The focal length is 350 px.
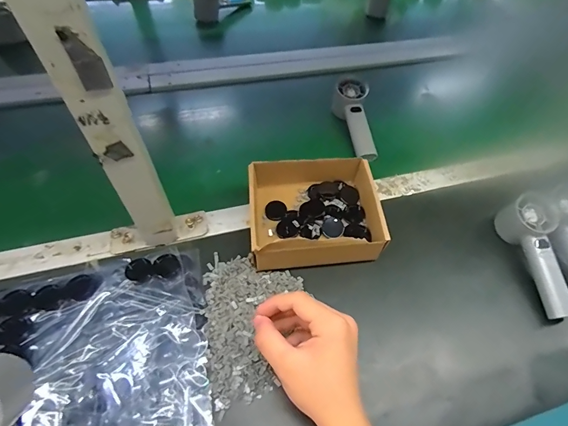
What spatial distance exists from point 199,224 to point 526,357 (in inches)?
17.13

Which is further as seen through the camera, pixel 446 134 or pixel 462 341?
pixel 446 134

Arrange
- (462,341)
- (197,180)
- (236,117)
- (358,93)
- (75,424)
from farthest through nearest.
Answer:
1. (236,117)
2. (358,93)
3. (197,180)
4. (462,341)
5. (75,424)

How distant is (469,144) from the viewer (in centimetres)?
75.8

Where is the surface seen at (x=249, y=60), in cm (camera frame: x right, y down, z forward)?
(-6.9, -31.0, 71.9)

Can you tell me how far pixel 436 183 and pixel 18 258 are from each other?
0.577m

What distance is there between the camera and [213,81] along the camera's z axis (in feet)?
2.272

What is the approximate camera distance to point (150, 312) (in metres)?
0.409

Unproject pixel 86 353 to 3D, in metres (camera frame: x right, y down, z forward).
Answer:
(-0.207, 0.148, 0.387)

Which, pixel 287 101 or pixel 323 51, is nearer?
pixel 287 101

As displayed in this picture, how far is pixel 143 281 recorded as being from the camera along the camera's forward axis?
1.411ft

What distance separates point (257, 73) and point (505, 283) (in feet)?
1.865

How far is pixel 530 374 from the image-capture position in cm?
37.3

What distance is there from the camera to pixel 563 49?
1.134m

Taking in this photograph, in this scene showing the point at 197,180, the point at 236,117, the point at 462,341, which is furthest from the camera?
the point at 236,117

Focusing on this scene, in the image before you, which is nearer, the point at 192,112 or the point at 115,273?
the point at 115,273

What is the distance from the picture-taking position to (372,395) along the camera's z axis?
374 millimetres

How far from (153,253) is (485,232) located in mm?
448

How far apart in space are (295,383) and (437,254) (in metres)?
0.272

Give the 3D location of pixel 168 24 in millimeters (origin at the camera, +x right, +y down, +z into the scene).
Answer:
(-286, -474, 905)

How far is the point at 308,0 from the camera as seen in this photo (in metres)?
1.009

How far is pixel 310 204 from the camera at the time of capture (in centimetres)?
49.2

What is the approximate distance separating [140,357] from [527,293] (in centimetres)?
46.9
